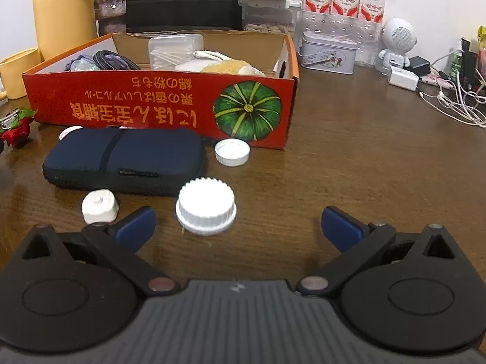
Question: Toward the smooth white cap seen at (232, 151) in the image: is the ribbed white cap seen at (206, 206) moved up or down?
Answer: Up.

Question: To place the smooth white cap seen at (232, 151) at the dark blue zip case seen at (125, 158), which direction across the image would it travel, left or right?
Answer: Left.

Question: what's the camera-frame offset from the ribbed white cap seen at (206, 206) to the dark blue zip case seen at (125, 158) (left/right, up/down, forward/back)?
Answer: Left: 64 mm / up: 29 mm / forward: 18 mm.

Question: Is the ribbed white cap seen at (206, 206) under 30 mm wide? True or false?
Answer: False.

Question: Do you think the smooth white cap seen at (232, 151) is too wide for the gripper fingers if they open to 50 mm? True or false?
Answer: False.

